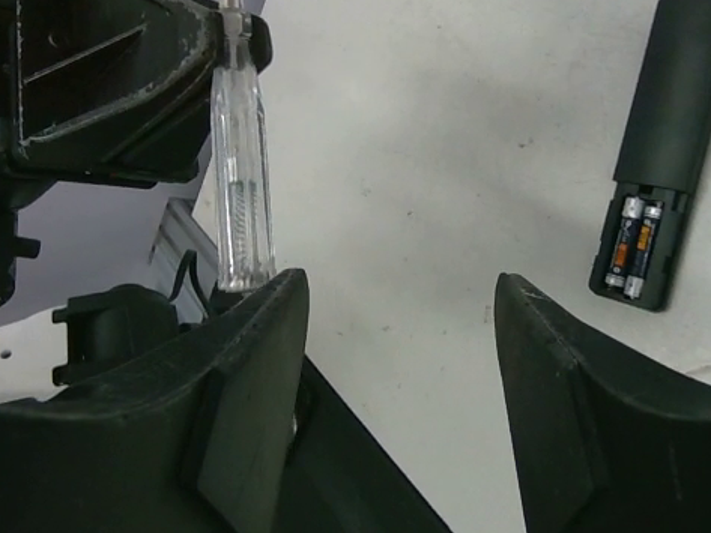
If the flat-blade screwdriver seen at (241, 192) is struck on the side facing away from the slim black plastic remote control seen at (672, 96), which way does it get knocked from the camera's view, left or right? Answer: right
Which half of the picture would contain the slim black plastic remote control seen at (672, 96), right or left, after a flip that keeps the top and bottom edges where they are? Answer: left
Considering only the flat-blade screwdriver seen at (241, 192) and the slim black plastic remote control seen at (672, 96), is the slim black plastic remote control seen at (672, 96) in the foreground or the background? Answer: the background
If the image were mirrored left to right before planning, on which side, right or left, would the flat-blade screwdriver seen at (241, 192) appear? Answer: right
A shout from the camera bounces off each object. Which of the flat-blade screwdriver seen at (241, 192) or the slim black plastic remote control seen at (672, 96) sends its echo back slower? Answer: the slim black plastic remote control
